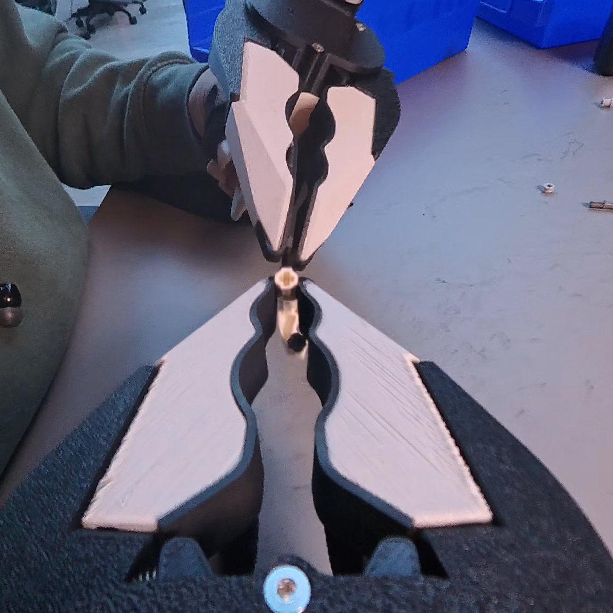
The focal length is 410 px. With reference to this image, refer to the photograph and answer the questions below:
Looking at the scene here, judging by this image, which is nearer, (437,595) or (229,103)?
(437,595)

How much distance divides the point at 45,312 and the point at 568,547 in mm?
260

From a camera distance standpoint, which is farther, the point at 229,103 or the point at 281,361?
the point at 281,361

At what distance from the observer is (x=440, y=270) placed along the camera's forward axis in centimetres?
26.9

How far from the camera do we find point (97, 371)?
231mm

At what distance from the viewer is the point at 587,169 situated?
33.5 cm

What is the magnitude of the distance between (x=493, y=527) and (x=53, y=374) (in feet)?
0.784

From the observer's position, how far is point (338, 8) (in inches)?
8.80

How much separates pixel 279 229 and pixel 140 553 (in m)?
0.110

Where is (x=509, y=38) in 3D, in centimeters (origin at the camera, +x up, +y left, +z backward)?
(34.4, -25.9, -56.6)

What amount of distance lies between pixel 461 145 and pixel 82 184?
13.48 inches

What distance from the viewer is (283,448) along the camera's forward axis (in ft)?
0.625

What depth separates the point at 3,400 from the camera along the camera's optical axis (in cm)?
19.3

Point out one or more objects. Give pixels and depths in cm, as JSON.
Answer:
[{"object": "green sweatshirt sleeve", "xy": [98, 99], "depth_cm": 33.4}, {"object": "grey matte table", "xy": [492, 366], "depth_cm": 21.5}, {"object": "small white tubular lego connector", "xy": [285, 301], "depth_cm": 14.4}]

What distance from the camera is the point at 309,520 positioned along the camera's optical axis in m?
0.167

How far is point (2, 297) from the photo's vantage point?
0.204m

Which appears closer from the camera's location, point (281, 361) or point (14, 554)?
point (14, 554)

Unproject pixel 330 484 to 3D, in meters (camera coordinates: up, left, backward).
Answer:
(-0.031, -0.004, -0.069)
